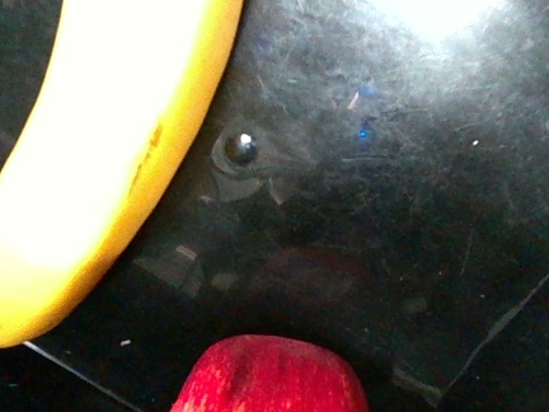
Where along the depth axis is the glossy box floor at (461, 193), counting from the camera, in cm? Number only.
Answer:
14.2
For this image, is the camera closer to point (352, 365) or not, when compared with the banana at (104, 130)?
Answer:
No
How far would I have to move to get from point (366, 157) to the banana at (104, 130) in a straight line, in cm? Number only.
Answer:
7.1
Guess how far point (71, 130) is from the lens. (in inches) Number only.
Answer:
4.7
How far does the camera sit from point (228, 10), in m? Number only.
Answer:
0.119
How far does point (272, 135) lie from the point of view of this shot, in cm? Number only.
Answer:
14.9
